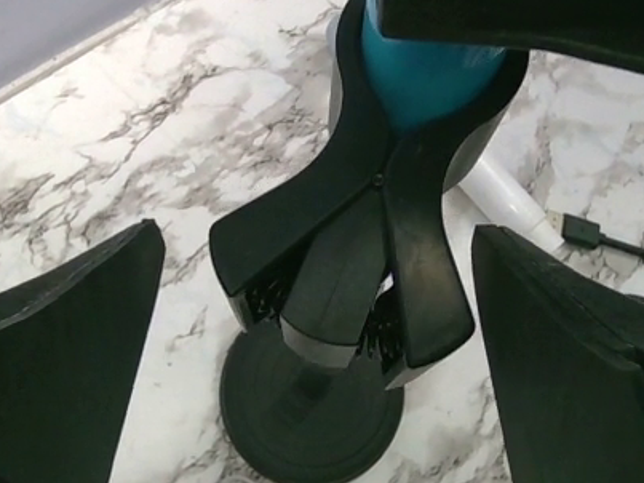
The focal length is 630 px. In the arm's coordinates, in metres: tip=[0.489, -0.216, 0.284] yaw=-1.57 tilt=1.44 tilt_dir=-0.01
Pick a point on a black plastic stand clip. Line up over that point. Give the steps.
Black plastic stand clip: at (360, 255)
Spot straight below the gripper: (321, 243)
Offset right in the image ≈ 0.006 m
Offset up in the image ≈ -0.014 m
Image right, in the arm's axes = (cos(yaw), sin(yaw)) = (cos(-1.57), sin(-1.57)) = (0.001, -1.000)
Image up, in the arm's axes = (-sin(yaw), cos(yaw)) = (1.000, 0.001)
Move = offset right · image right + offset up · image up = 0.006 · (0.001, -1.000) + (-0.014) · (1.000, 0.001) = (-0.014, -0.006) m
Target = tip + move = (0.489, -0.216) + (-0.014, -0.006) = (0.475, -0.222) m
Length of the move = √((-0.014)² + (-0.006)²) = 0.015 m
Already lined up (within 0.02 m)? 0.015 < 0.02, so yes
